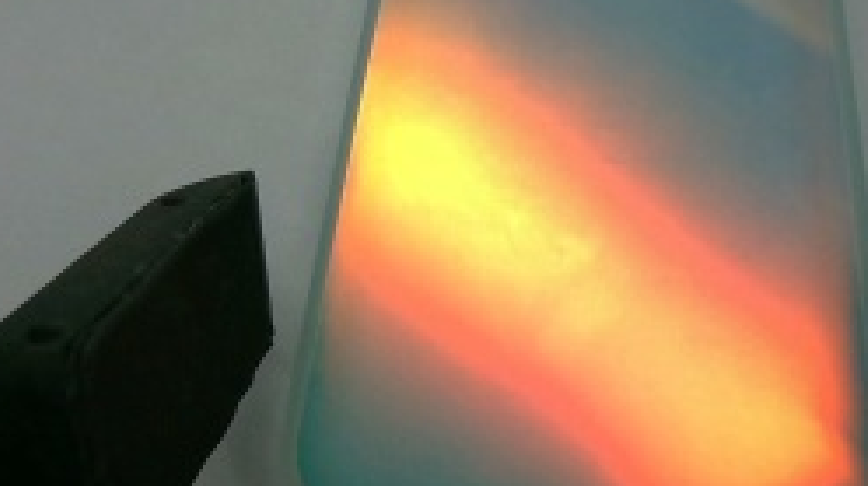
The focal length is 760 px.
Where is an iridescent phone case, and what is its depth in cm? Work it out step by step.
Location: (593, 194)
Opposite edges: (344, 157), (855, 157)
Apparent span = 855 − 344 = 511 px
Physical span ≈ 7.8 cm
Distance from the camera = focal length × physical span ÷ apparent span = 760 × 7.8 ÷ 511 = 11.6 cm
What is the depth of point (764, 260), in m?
0.108
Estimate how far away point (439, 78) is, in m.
0.121
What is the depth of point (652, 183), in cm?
11.3
